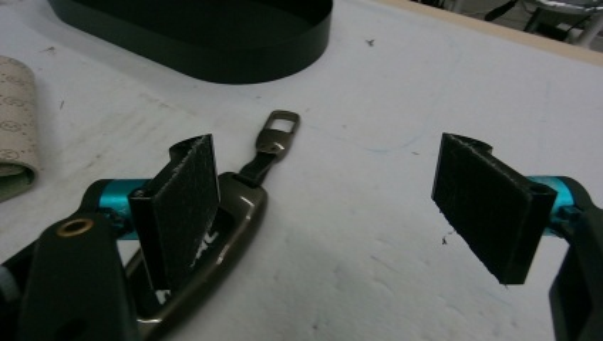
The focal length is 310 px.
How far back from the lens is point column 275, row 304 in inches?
5.4
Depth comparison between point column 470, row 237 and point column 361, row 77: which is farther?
point column 361, row 77
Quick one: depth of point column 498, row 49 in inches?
11.0
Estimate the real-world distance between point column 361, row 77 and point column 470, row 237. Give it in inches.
7.0
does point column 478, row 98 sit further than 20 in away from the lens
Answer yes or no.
no
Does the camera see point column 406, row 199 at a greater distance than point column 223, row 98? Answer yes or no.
no
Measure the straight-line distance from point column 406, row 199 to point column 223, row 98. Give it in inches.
5.6
